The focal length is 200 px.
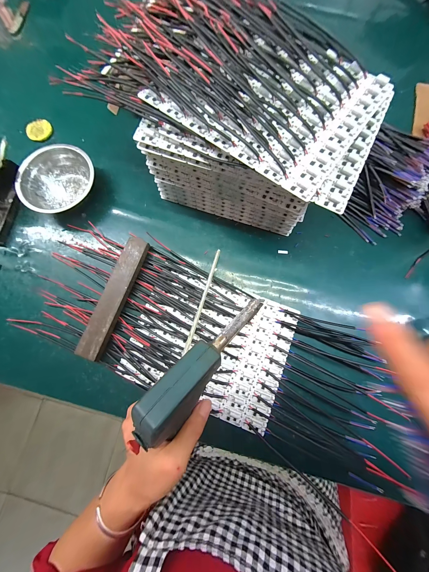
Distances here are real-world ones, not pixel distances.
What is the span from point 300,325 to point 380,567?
2.029ft

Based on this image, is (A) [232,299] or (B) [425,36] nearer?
(A) [232,299]

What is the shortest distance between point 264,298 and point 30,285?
0.396 metres

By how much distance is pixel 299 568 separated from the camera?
0.173m

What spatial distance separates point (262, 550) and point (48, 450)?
117.7cm

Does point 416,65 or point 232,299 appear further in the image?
point 416,65

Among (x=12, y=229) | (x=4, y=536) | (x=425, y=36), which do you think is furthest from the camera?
(x=4, y=536)

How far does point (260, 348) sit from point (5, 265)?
1.490ft

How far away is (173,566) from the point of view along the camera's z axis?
0.537 feet

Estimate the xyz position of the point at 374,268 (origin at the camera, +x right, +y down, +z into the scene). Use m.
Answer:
(0.277, -0.030, 0.348)

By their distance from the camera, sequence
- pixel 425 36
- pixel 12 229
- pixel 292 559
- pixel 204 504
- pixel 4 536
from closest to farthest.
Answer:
1. pixel 292 559
2. pixel 204 504
3. pixel 12 229
4. pixel 425 36
5. pixel 4 536

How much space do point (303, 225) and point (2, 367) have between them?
540 millimetres

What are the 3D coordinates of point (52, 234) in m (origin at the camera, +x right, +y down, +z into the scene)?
(-0.288, -0.093, 0.358)

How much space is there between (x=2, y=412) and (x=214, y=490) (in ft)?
3.797

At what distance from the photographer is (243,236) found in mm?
363

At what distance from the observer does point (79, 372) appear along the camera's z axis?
311 mm

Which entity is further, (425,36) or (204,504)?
(425,36)

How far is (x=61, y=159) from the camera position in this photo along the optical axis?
1.187ft

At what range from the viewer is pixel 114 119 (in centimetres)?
38.3

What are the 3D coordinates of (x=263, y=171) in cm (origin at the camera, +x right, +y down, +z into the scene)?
(5.5, -12.8, 22.4)

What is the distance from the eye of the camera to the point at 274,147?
0.759ft

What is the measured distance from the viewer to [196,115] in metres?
0.233

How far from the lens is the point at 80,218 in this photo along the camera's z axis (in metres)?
0.363
